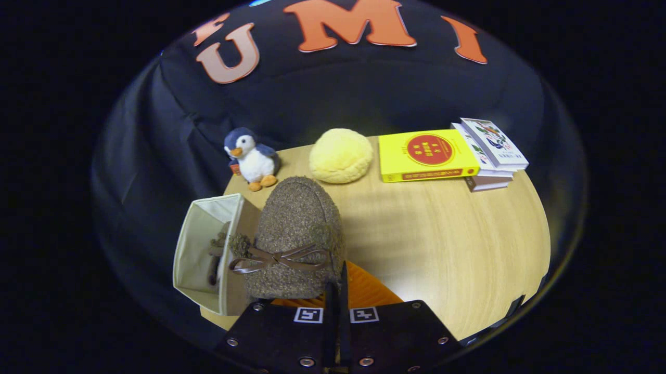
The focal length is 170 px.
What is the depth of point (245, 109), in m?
0.58
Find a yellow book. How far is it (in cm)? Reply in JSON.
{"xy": [426, 156], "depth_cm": 37.9}
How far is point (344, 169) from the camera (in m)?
0.39
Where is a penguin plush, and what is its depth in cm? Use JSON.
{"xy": [252, 158], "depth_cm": 44.7}
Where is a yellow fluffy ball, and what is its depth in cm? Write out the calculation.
Location: (341, 156)
Opposite edges: (308, 156), (373, 156)
Apparent size = 373 - 308 = 65 px
Actual size ≈ 15.7 cm
Distance from the camera = focal length * actual size / apparent size = 170 * 15.7 / 65 = 41.1 cm
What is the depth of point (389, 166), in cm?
39.9
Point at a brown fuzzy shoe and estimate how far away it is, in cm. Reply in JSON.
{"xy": [297, 234], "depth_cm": 12.1}
